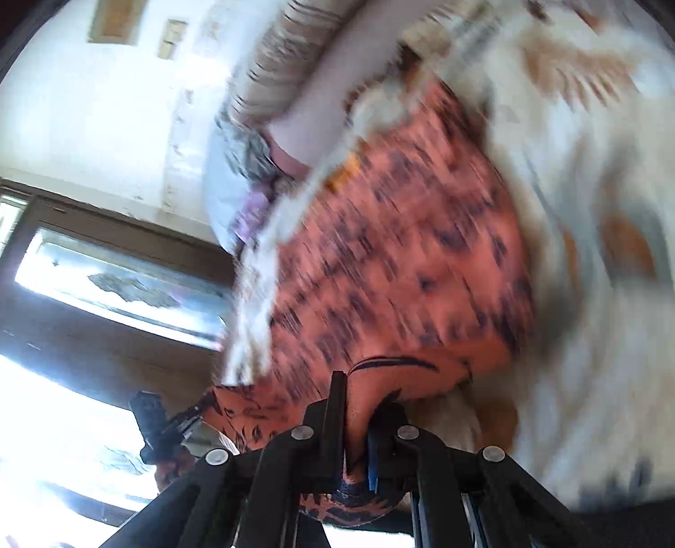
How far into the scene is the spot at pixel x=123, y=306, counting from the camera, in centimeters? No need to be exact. roughly 110cm
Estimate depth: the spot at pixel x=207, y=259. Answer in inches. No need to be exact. roughly 57in
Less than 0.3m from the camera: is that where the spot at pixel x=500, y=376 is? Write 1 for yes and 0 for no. 1
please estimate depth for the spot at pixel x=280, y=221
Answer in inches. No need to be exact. roughly 33in
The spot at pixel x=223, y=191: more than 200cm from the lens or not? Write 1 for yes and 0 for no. 0
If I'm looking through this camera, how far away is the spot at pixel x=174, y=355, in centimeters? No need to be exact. roughly 115cm
